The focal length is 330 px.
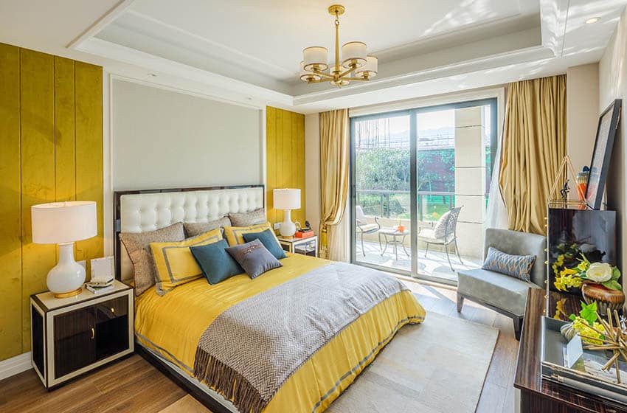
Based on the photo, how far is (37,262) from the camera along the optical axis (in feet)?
8.68

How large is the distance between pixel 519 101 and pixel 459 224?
1.58 metres

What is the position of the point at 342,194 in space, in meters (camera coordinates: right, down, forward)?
(0.45, -0.19, 5.05)

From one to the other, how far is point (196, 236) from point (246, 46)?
2.02 metres

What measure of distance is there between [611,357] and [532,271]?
209 centimetres

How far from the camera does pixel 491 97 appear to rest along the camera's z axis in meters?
3.84

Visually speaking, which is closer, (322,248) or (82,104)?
(82,104)

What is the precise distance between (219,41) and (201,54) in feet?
1.27

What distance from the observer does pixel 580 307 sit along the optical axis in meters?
2.10

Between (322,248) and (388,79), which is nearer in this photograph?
(388,79)

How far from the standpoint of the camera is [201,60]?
3.54m

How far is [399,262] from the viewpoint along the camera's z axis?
4.89 m

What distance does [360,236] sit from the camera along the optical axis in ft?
17.1

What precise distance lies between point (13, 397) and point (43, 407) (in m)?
0.31

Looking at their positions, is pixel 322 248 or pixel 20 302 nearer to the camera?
pixel 20 302

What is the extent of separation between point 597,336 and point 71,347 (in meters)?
3.18

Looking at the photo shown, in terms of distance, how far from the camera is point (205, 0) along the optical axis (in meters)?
2.49

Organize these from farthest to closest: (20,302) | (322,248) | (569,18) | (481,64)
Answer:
(322,248) > (481,64) > (20,302) > (569,18)

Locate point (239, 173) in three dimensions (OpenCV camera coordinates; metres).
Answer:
(-0.97, -0.43, 4.29)

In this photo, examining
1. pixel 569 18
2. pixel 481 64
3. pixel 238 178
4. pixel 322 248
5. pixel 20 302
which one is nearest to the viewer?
pixel 569 18

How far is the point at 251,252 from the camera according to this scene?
127 inches

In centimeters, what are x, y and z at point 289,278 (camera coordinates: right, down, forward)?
(-22, 66, 298)

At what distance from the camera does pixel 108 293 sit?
2.59 meters
